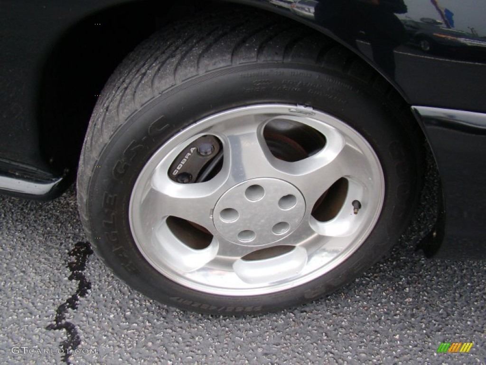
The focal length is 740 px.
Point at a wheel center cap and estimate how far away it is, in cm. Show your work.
Position in the image: (258, 211)
Edge pixels: (214, 221), (304, 202)
Size in pixels = sqrt((304 - 214)**2 + (221 - 202)**2) = 92 px
Real size ~ 17.5 cm
Distance from the camera = focal length * real size / size in pixels = 740 * 17.5 / 92 = 140.8 cm
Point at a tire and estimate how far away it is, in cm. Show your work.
Position in the image: (245, 165)
Edge pixels: (77, 180), (417, 153)
Size in pixels = sqrt((417 - 77)**2 + (180 - 153)**2) = 341 px
Real size ~ 62.2 cm
Distance from the camera = focal length * real size / size in pixels = 740 * 62.2 / 341 = 135.0 cm
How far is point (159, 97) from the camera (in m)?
1.24
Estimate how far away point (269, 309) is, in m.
1.52
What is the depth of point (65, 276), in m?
1.61
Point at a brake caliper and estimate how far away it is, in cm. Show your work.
Position in the image: (195, 160)
Edge pixels: (173, 180), (217, 139)
Size in pixels = sqrt((217 - 173)**2 + (180 - 139)**2) = 60 px
Real size ~ 11.2 cm
Distance from the camera = focal length * real size / size in pixels = 740 * 11.2 / 60 = 138.1 cm
